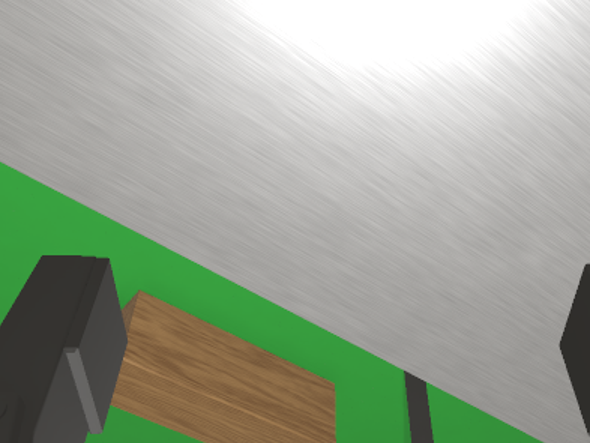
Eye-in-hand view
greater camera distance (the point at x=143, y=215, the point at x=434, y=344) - The point at x=434, y=344.
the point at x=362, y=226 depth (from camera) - 57.7 centimeters.
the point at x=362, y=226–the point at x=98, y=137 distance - 20.9 centimeters.
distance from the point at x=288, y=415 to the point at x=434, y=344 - 121.0 centimeters.
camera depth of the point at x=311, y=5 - 45.8 centimeters.
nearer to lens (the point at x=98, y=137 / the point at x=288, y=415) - The point at x=98, y=137.
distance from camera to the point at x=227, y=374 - 177.3 centimeters.
